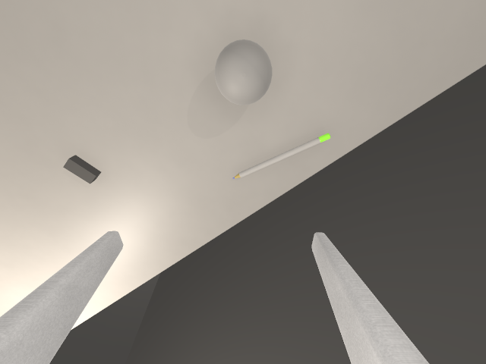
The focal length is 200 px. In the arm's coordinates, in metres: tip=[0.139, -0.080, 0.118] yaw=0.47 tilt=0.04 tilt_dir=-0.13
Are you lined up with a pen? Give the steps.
Pen: pixel (284, 155)
Going straight down, the gripper lands at: (228, 146)
Error right in the picture ≈ 0.069 m
Error up in the picture ≈ -0.010 m
Picture right, in the arm's axes = (cos(yaw), sin(yaw)) = (cos(0.47), sin(0.47)) = (0.892, 0.453)
Picture up, in the arm's axes = (-sin(yaw), cos(yaw)) = (-0.453, 0.892)
Move = error right * picture right + error up * picture up = 0.069 * (0.892, 0.453) + (-0.010) * (-0.453, 0.892) = (0.066, 0.022) m
Target = tip + move = (0.139, -0.080) + (0.066, 0.022) = (0.205, -0.058) m
Distance to move = sqrt(0.066^2 + 0.022^2) = 0.070 m
Lined up (within 0.02 m)? 0.070 >= 0.02, so no
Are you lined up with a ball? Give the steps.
Ball: pixel (243, 72)
Going straight down, the gripper lands at: (228, 146)
Error right in the picture ≈ 0.017 m
Error up in the picture ≈ 0.081 m
Picture right, in the arm's axes = (cos(yaw), sin(yaw)) = (cos(0.47), sin(0.47)) = (0.892, 0.453)
Picture up, in the arm's axes = (-sin(yaw), cos(yaw)) = (-0.453, 0.892)
Move = error right * picture right + error up * picture up = 0.017 * (0.892, 0.453) + 0.081 * (-0.453, 0.892) = (-0.022, 0.080) m
Target = tip + move = (0.139, -0.080) + (-0.022, 0.080) = (0.117, 0.000) m
Distance to move = sqrt((-0.022)^2 + 0.080^2) = 0.083 m
Lined up (within 0.02 m)? 0.083 >= 0.02, so no
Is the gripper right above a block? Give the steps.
Block: pixel (82, 169)
Going straight down, the gripper lands at: (228, 146)
Error right in the picture ≈ -0.184 m
Error up in the picture ≈ -0.024 m
Picture right, in the arm's axes = (cos(yaw), sin(yaw)) = (cos(0.47), sin(0.47)) = (0.892, 0.453)
Picture up, in the arm's axes = (-sin(yaw), cos(yaw)) = (-0.453, 0.892)
Move = error right * picture right + error up * picture up = -0.184 * (0.892, 0.453) + (-0.024) * (-0.453, 0.892) = (-0.153, -0.105) m
Target = tip + move = (0.139, -0.080) + (-0.153, -0.105) = (-0.014, -0.185) m
Distance to move = sqrt((-0.153)^2 + (-0.105)^2) = 0.186 m
Lined up (within 0.02 m)? 0.186 >= 0.02, so no
